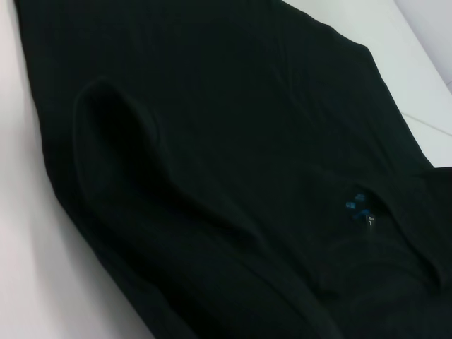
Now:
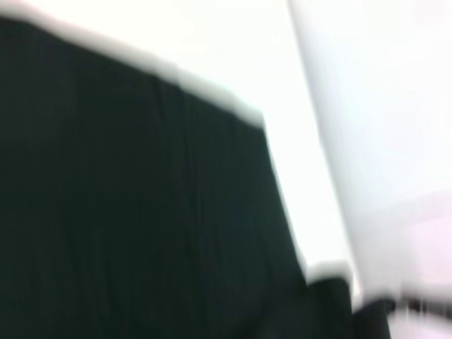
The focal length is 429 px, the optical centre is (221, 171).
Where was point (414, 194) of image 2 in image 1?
out of view
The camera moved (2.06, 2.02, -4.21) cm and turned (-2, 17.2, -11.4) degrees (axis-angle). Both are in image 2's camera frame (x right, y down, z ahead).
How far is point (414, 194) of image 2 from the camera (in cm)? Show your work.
Same point in image 1: out of view, so can't triangulate
Depth ≈ 69.6 cm
